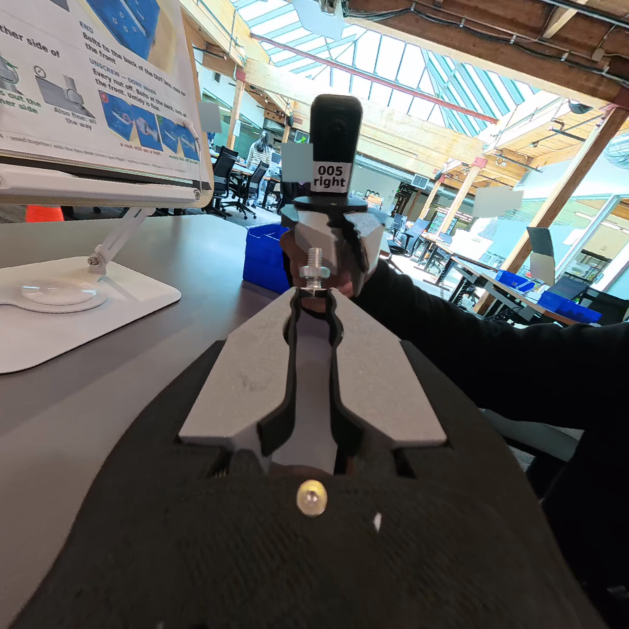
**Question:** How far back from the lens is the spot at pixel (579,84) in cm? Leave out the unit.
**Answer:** 303.4

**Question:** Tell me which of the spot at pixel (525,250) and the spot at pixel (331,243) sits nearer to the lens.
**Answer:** spot at pixel (331,243)

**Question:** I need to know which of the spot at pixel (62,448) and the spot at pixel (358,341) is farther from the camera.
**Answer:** spot at pixel (62,448)

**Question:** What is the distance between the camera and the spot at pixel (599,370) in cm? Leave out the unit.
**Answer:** 31.7

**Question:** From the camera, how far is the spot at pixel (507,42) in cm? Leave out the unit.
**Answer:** 302.4

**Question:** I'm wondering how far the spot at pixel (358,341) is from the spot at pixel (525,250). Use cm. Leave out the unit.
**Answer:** 488.2

